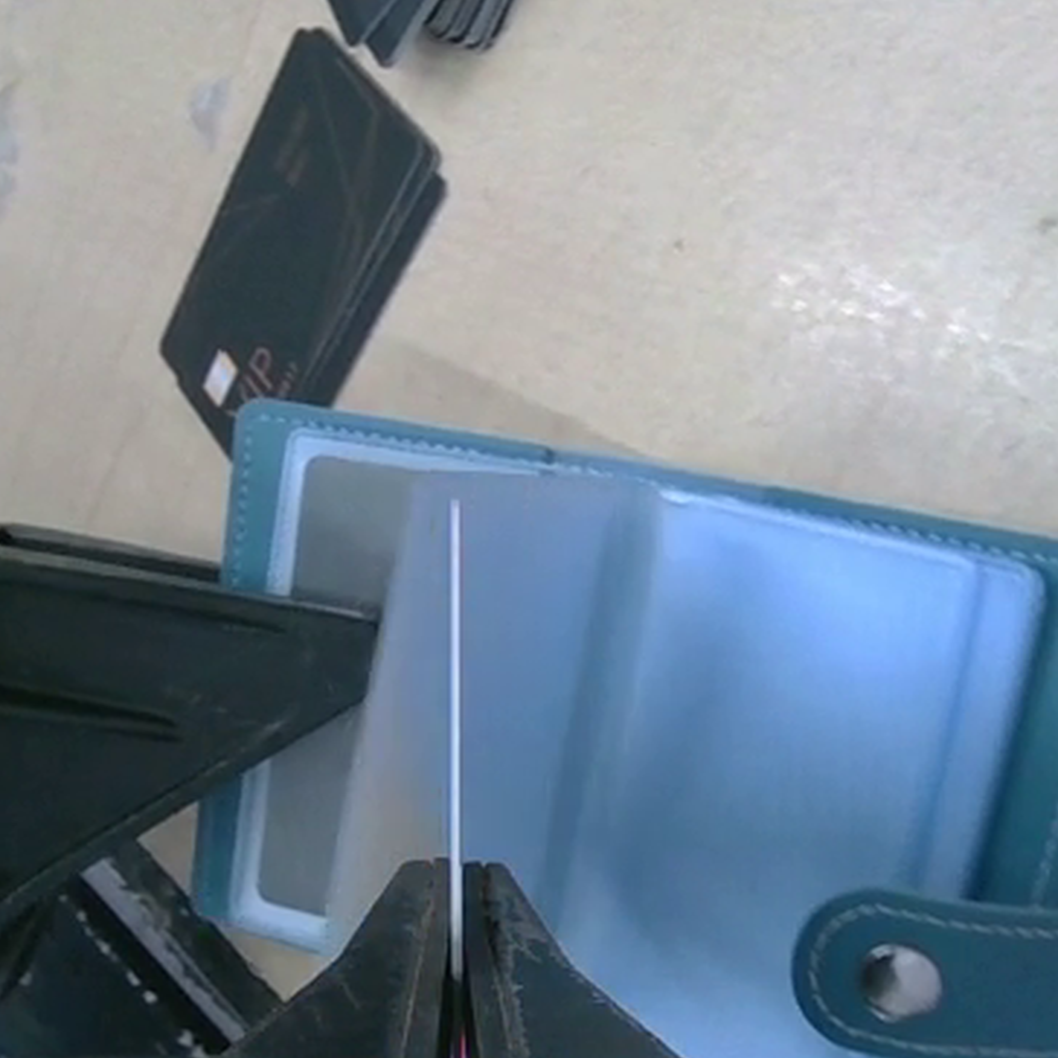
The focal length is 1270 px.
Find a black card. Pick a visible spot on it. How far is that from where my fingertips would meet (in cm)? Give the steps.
Where the fingertips would meet: pixel (460, 901), depth ≈ 14.8 cm
Black card: pixel (312, 236), depth ≈ 27.5 cm
Forward = object depth - fingertip depth = 27.5 - 14.8 = 12.7 cm
Right of the fingertips ≈ -3.4 cm
Down from the fingertips ≈ -12.2 cm
Total distance = sqrt(forward^2 + right^2 + down^2) = sqrt(12.7^2 + (-3.4)^2 + (-12.2)^2) = 17.9 cm
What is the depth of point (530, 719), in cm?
18.8
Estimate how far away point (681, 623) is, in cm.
18.1
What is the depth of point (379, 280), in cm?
26.2
